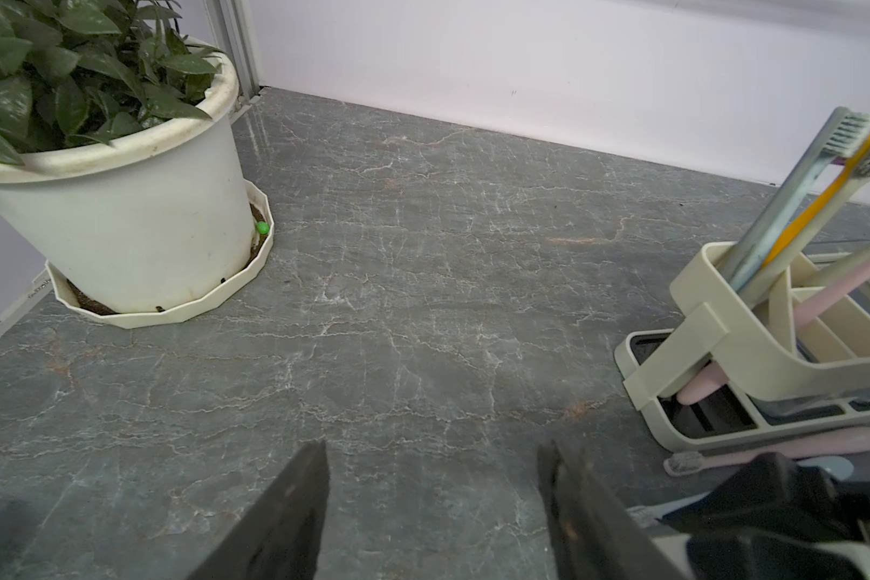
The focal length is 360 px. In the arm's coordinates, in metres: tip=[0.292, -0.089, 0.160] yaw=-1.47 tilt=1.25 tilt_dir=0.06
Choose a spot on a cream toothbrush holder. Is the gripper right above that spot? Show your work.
Cream toothbrush holder: pixel (708, 340)
Where the gripper would land: (393, 557)
Offset right in the image ~ 0.171 m
Offset up in the image ~ 0.084 m
Image right, in the arm's axes = (cos(yaw), sin(yaw)) = (cos(-1.47), sin(-1.47)) = (0.101, -0.995)
Image up, in the arm's axes = (-sin(yaw), cos(yaw)) = (0.995, 0.101)
Move = offset right * image right + offset up * image up = 0.171 * (0.101, -0.995) + 0.084 * (0.995, 0.101) = (0.101, -0.162) m
Target = tip + move = (0.292, -0.089) + (0.101, -0.162) = (0.393, -0.251) m
Distance to move = sqrt(0.101**2 + (-0.162)**2) = 0.191 m
Lined up (within 0.02 m)? 0.191 >= 0.02, so no
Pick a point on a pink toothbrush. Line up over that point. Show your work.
Pink toothbrush: pixel (856, 439)
Where the gripper would land: (393, 557)
Offset right in the image ~ 0.337 m
Offset up in the image ~ 0.066 m
Image right, in the arm's axes = (cos(yaw), sin(yaw)) = (cos(-1.47), sin(-1.47)) = (0.101, -0.995)
Image up, in the arm's axes = (-sin(yaw), cos(yaw)) = (0.995, 0.101)
Move = offset right * image right + offset up * image up = 0.337 * (0.101, -0.995) + 0.066 * (0.995, 0.101) = (0.100, -0.329) m
Target = tip + move = (0.292, -0.089) + (0.100, -0.329) = (0.392, -0.418) m
Distance to move = sqrt(0.100**2 + (-0.329)**2) = 0.344 m
Lined up already (within 0.02 m)? 0.344 >= 0.02, so no
